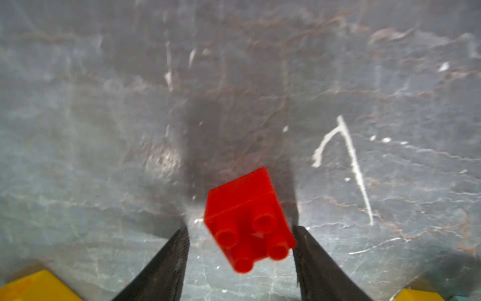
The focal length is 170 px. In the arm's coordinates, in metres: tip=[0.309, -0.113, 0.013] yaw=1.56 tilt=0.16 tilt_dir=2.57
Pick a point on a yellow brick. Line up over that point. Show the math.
Yellow brick: at (45, 289)
Spot straight below the gripper: (239, 235)
Gap right in the picture ~ -0.112 m
Gap up in the picture ~ -0.025 m
Picture right, in the arm's axes = (cos(yaw), sin(yaw)) = (cos(1.56), sin(1.56)) = (0.011, 1.000)
Picture up, in the arm's axes = (-sin(yaw), cos(yaw)) = (-1.000, 0.011)
Move = gap right * picture right + gap up * picture up = -0.112 * (0.011, 1.000) + (-0.025) * (-1.000, 0.011) = (0.024, -0.112) m
Goal = tip + move = (0.309, -0.113) + (0.024, -0.112) = (0.333, -0.225) m
Length of the move = sqrt(0.024**2 + (-0.112)**2) = 0.115 m
Lined up before the move (within 0.02 m)? 0.115 >= 0.02, so no
